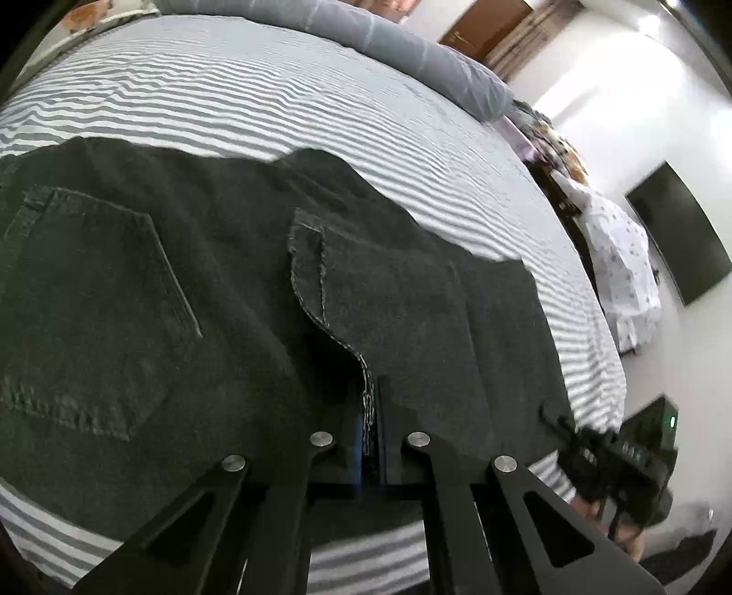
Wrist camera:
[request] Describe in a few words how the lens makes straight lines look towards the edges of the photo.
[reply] Curved, with wide-angle distortion
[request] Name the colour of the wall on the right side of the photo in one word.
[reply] White
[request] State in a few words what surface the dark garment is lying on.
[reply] A bed with striped bedding
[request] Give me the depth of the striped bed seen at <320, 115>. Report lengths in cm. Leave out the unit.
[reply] 26.0
